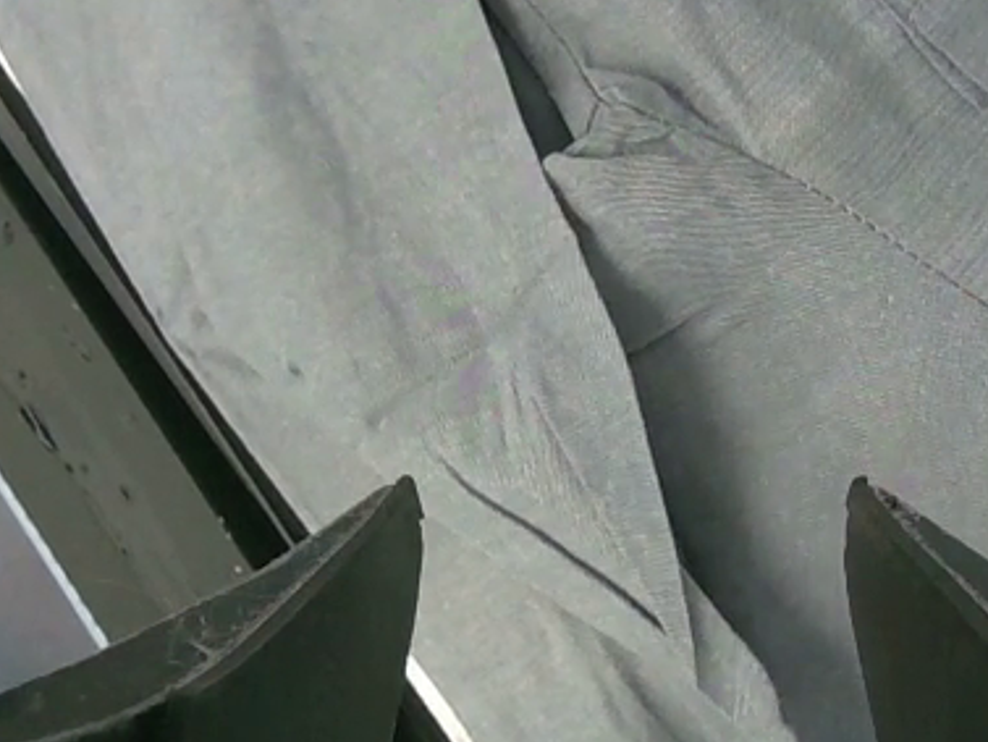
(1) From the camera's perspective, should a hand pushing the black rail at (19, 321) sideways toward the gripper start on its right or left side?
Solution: left
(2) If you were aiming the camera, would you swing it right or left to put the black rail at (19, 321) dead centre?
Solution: left
